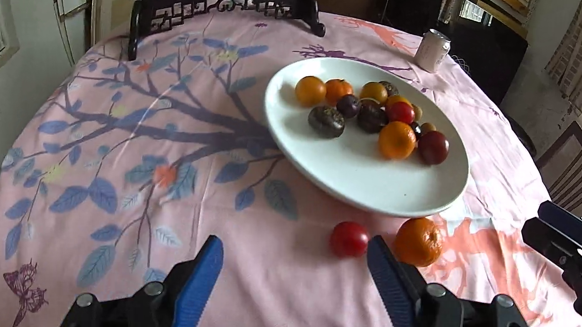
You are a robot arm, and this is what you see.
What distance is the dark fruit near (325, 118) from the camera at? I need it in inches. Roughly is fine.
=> 10 in
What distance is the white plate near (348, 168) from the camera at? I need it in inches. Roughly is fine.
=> 10 in
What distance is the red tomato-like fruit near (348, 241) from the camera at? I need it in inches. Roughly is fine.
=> 7 in
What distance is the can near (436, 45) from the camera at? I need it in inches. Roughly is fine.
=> 17 in
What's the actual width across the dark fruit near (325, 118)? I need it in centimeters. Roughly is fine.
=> 4 cm
